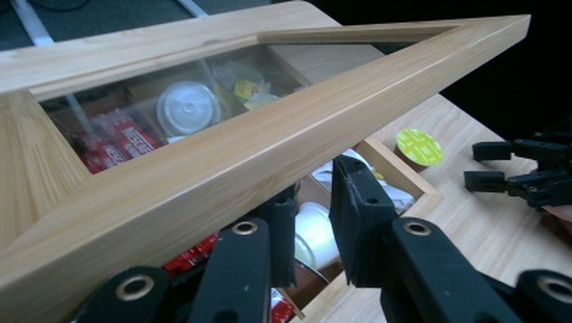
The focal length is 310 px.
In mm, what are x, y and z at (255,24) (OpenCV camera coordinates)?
(-49, -218, 483)

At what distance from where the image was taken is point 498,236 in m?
0.323

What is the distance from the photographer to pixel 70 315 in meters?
0.057

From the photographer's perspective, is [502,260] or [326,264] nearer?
[326,264]

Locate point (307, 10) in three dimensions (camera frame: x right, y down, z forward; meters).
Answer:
(0.038, -0.276, 0.556)

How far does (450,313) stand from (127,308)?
0.168 feet

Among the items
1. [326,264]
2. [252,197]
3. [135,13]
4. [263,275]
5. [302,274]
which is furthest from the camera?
[135,13]

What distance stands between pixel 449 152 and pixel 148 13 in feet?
5.720

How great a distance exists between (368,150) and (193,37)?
1.024 ft

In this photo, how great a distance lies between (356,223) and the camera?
76 millimetres

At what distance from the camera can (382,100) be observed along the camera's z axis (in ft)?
0.324

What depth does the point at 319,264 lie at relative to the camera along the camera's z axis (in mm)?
212

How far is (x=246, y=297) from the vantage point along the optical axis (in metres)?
0.051

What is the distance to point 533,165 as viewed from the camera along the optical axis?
411mm

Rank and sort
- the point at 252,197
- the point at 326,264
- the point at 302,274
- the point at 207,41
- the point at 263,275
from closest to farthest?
1. the point at 263,275
2. the point at 252,197
3. the point at 302,274
4. the point at 326,264
5. the point at 207,41

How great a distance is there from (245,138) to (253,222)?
23mm

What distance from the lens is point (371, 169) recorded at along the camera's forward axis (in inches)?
10.11

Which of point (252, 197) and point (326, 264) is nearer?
point (252, 197)

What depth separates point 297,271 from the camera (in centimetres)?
19.4

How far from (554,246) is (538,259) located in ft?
0.113

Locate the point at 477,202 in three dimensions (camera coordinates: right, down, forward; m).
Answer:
(0.216, 0.047, 0.346)

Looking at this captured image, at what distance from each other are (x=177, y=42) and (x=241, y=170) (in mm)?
401

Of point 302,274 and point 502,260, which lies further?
point 502,260
